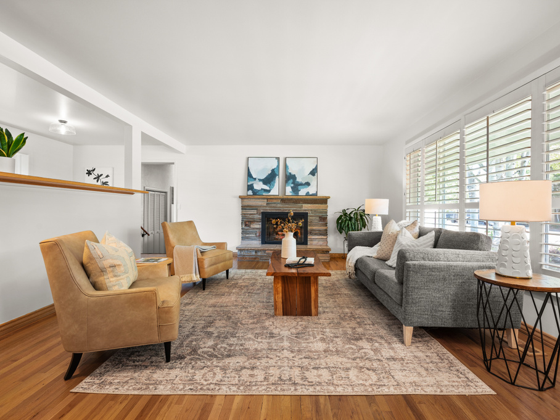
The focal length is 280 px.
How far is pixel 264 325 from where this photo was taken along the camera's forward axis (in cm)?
252

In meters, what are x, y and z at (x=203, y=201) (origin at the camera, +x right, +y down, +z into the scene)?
(-1.81, -0.20, 6.54)

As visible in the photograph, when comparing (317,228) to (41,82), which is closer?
(41,82)

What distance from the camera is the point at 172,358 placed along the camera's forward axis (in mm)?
1946

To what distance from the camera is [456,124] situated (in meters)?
3.57

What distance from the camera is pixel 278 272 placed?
264 centimetres

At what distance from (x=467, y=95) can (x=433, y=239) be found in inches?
71.6

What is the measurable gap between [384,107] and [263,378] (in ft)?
12.6

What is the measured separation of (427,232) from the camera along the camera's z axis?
3.49 meters

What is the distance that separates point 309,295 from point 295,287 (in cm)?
16

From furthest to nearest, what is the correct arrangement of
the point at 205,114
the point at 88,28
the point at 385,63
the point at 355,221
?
the point at 355,221 → the point at 205,114 → the point at 385,63 → the point at 88,28

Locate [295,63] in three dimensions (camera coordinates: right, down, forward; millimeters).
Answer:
(157, -1506, 2853)

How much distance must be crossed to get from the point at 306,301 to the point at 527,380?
1655 mm

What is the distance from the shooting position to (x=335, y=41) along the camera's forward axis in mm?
2467

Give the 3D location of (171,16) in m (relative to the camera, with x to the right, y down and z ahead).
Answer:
(-0.85, -1.51, 2.17)

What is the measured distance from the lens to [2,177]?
219 cm

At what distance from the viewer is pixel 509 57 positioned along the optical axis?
270 centimetres

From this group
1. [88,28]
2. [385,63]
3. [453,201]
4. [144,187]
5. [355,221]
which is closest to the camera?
[88,28]

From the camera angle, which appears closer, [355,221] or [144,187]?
[355,221]

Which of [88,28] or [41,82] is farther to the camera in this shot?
[41,82]

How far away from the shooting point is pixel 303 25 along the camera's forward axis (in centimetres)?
226

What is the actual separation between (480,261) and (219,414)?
2173 millimetres

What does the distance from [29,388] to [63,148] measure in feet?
20.5
